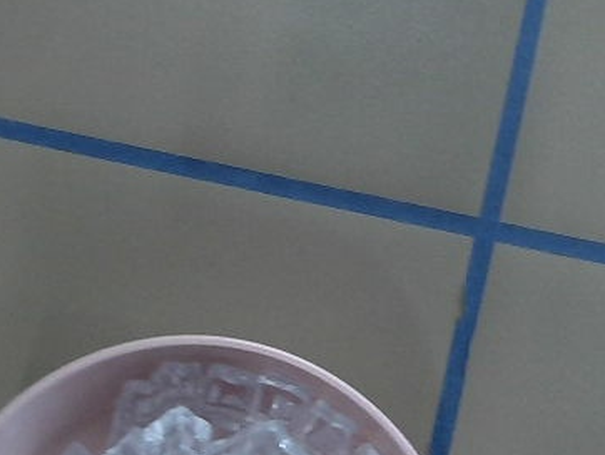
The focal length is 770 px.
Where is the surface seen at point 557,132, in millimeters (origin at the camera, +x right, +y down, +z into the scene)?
(126, -47, 392)

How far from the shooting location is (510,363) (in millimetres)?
383

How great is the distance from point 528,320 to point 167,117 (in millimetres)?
206

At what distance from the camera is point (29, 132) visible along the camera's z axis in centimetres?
38.8

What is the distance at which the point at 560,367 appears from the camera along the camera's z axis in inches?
15.09

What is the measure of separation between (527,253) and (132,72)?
21.7 cm

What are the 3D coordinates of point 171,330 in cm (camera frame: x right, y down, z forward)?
(-6.5, 5.1, 38.2)

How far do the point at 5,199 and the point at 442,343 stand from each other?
230mm

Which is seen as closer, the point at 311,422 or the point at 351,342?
the point at 311,422

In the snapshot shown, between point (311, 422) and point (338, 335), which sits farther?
point (338, 335)

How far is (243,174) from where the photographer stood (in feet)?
1.273

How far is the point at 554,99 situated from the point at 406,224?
0.096 metres

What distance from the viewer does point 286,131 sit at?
0.390 metres

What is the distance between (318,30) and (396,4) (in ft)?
0.137

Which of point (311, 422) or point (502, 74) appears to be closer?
point (311, 422)

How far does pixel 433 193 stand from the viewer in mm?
389

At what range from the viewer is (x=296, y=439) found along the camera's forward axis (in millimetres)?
323

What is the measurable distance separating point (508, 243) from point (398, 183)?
62 mm

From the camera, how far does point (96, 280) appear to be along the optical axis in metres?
0.383

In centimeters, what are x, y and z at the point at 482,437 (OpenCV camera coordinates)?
(8.7, 10.2, 38.0)

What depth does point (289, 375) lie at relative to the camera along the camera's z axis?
12.19 inches
